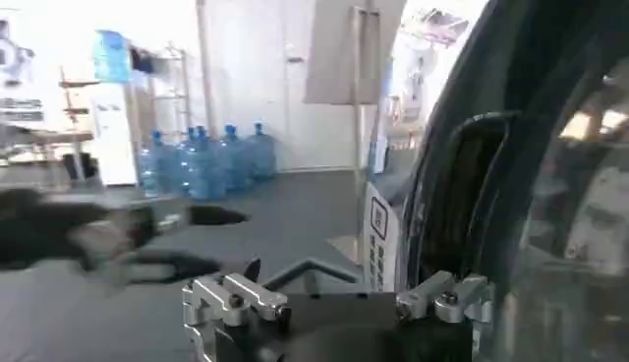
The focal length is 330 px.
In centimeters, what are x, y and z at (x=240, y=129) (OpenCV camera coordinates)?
(-88.1, -65.3, 367.5)

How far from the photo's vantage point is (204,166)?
266.9 centimetres

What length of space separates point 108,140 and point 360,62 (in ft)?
10.50

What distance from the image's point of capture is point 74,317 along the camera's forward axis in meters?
1.11

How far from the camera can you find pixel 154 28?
3.38m

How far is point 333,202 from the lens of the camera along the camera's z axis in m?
2.54

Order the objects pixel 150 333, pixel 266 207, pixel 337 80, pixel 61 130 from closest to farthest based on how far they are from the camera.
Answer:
pixel 150 333
pixel 337 80
pixel 266 207
pixel 61 130

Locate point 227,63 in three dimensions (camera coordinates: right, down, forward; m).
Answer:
(-0.985, -1.340, 3.517)

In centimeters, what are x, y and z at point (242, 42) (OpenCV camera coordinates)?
(-81.5, -154.4, 347.0)

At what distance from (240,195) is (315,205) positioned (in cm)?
72.8

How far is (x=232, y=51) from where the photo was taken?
3491 mm

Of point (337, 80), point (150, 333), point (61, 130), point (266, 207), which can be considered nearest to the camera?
point (150, 333)

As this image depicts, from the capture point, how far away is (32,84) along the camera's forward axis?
3082 mm

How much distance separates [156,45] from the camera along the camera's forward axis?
3.42 meters

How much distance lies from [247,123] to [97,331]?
288.3cm

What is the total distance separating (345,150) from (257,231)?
2048 mm

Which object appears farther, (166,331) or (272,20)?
(272,20)

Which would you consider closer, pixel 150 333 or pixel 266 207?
pixel 150 333

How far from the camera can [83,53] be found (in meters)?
3.37

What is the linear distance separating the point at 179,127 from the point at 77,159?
113.7 centimetres

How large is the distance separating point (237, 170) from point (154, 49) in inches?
66.06

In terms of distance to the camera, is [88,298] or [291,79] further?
[291,79]

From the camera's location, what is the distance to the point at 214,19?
134.39 inches
